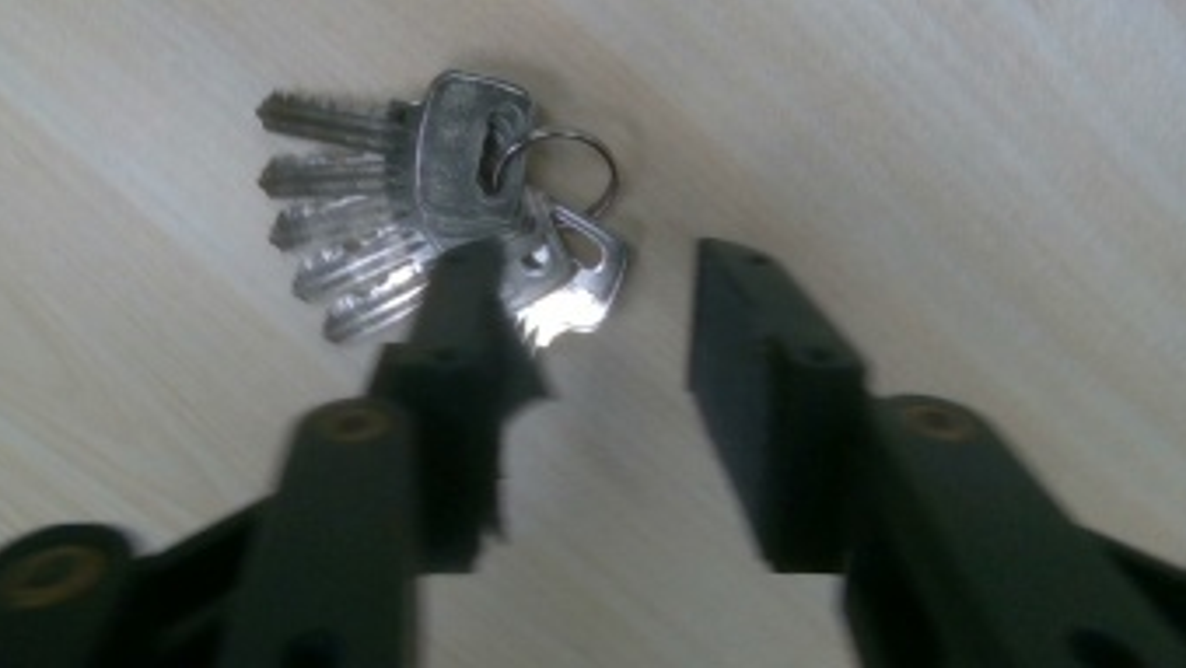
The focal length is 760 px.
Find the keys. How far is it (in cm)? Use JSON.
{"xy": [425, 201], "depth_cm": 14.0}
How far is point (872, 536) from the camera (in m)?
0.066
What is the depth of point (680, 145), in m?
0.130
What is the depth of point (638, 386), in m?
0.144
